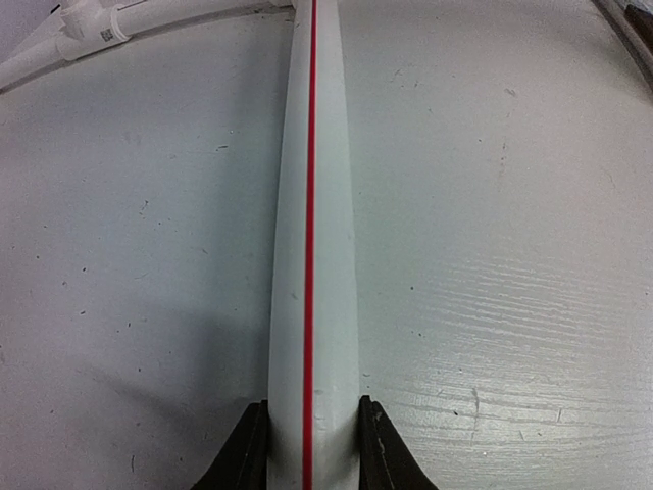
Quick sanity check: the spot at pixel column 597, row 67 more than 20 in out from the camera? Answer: no
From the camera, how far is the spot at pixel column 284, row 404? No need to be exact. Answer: 3 in from the camera.
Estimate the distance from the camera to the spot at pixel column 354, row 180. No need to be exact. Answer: That's 5 in.
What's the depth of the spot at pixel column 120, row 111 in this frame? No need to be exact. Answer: The spot at pixel column 120, row 111 sits about 7 in away.
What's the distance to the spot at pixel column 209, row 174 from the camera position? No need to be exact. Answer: Approximately 6 in.
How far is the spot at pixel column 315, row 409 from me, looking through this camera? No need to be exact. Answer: About 3 in from the camera.
